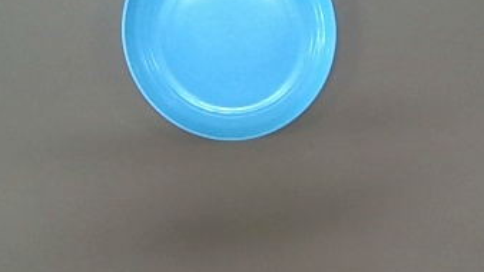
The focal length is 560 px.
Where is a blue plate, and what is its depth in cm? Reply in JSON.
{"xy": [229, 20], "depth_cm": 52.5}
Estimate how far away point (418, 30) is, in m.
0.542
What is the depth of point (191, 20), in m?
0.523
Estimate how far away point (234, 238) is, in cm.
59.5
